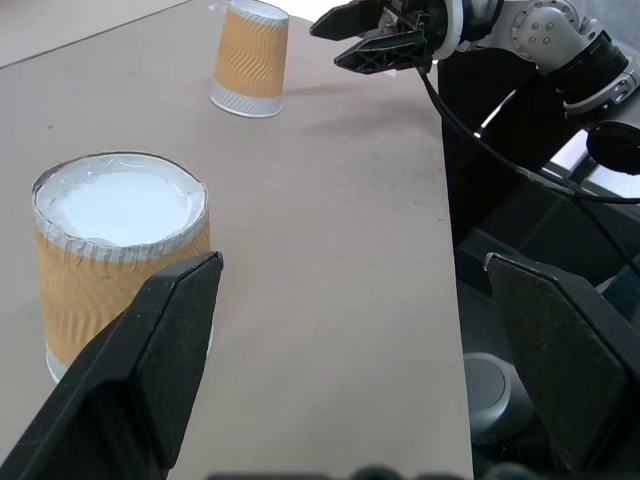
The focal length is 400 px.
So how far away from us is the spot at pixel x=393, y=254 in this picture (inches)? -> 10.7
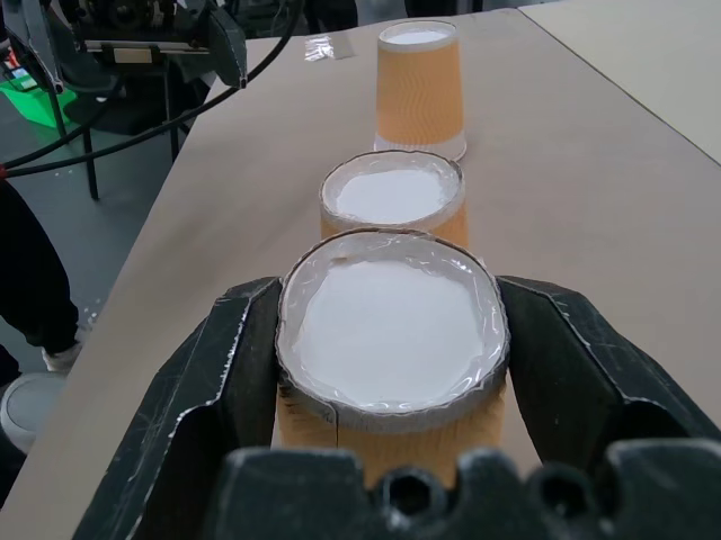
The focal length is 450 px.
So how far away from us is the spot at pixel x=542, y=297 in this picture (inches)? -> 3.2
